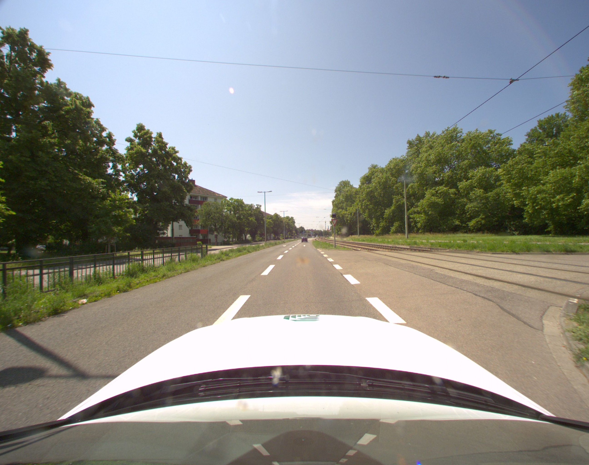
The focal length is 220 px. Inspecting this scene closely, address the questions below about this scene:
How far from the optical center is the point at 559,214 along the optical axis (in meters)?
29.2

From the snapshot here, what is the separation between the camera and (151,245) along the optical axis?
1126 inches

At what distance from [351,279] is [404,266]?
3.19 m

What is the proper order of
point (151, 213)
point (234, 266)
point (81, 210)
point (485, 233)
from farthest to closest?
point (485, 233) > point (151, 213) > point (81, 210) > point (234, 266)

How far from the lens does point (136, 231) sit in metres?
27.0

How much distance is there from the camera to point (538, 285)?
525 cm

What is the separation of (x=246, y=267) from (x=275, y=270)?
7.42 ft

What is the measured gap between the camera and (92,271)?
23.5ft

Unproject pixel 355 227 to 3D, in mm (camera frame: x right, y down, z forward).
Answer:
(20092, -1353, 78348)

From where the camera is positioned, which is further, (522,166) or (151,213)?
(522,166)

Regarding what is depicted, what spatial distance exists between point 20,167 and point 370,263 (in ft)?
80.7

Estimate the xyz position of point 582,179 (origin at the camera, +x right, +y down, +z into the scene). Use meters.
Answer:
(28.78, -5.19, 22.35)

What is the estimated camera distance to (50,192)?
16.9 meters

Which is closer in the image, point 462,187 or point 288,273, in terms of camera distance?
point 288,273

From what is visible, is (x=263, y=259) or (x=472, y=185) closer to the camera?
(x=263, y=259)

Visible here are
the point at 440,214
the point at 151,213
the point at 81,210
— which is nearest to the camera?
the point at 81,210

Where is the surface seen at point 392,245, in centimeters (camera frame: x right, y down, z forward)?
(1084, 167, 2554)

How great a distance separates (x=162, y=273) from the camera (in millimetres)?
8816

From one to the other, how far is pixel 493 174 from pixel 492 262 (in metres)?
41.3

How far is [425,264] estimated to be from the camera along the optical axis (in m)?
9.49

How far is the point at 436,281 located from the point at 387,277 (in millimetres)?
1382

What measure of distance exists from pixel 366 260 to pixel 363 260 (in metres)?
0.22

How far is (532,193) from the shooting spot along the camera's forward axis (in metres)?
26.4
